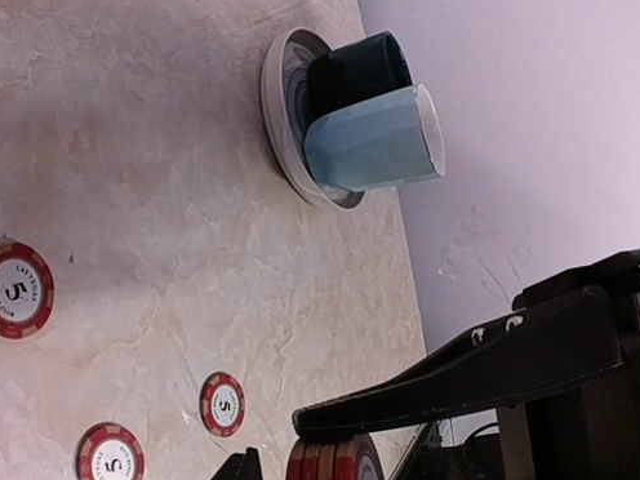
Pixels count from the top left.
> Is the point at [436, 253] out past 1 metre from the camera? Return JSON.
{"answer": false}
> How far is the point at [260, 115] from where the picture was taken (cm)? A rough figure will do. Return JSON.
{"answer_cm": 36}
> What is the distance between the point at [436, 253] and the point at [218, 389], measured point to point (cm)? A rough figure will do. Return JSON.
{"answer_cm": 53}
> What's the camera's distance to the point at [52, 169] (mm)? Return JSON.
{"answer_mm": 189}
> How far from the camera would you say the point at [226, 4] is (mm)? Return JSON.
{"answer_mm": 340}
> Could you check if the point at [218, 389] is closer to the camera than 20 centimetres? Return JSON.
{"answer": false}
